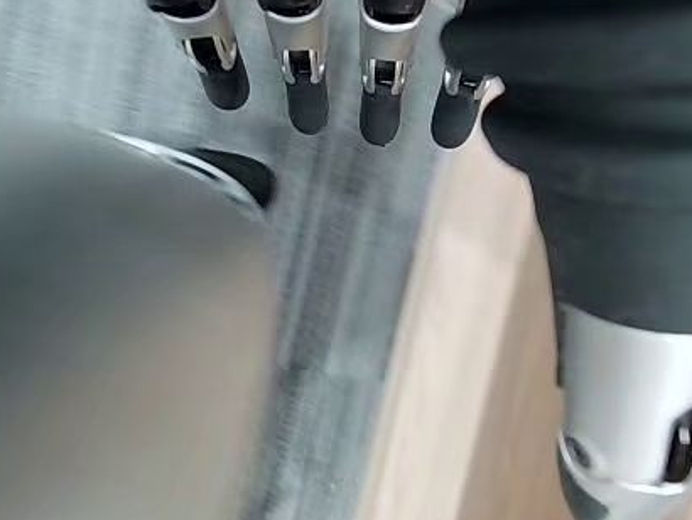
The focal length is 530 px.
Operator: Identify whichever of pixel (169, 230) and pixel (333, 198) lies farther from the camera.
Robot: Pixel (333, 198).
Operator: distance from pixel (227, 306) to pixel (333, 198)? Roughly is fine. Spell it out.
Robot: Twenty inches.
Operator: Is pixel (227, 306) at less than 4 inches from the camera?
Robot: No.
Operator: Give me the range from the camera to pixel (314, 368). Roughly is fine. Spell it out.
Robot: Twenty-six inches.
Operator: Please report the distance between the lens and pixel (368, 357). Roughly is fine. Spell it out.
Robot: Twenty-seven inches.
